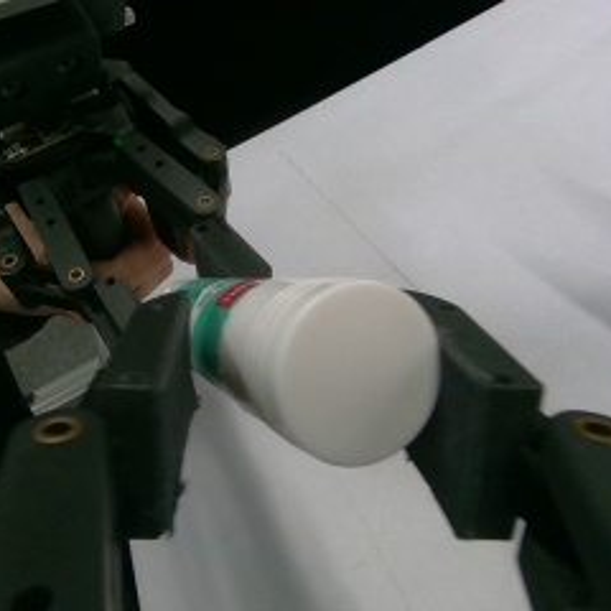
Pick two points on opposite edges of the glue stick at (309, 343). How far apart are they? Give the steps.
True span ≈ 2.4 cm
Endpoints: (309, 281), (309, 451)
Span in pixels = 451 − 281 = 170 px
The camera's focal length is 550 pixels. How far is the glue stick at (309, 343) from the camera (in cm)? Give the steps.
Distance = focal length × true span ÷ span in pixels = 550 × 2.4 ÷ 170 = 7.8 cm
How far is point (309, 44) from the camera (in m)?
0.776
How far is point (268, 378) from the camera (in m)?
0.077
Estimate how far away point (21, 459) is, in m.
0.064
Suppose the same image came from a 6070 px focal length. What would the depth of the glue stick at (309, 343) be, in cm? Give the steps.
Distance = focal length × true span ÷ span in pixels = 6070 × 2.4 ÷ 170 = 85.7 cm
